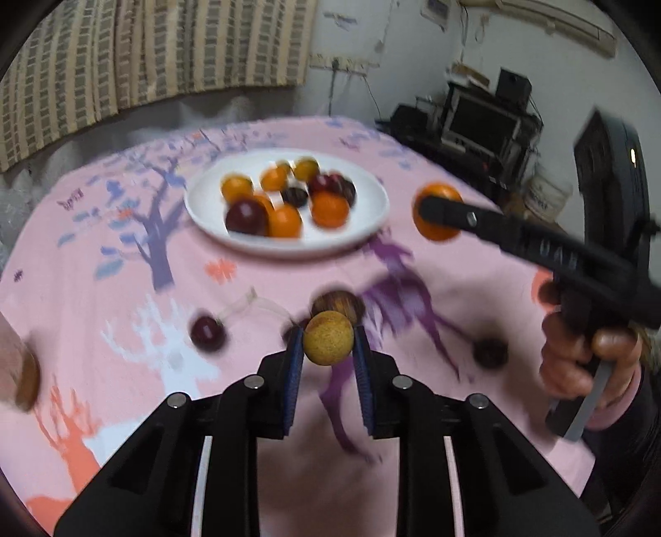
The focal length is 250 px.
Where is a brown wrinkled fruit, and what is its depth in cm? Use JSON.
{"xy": [341, 304], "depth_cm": 19.0}
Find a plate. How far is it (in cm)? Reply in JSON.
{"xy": [372, 207], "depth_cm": 30.9}
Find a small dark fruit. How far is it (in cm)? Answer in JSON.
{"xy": [490, 352], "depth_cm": 17.6}
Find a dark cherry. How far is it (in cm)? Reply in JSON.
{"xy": [208, 333], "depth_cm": 15.7}
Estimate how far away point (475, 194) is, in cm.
43.5
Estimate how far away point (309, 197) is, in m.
0.315
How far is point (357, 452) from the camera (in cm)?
13.1
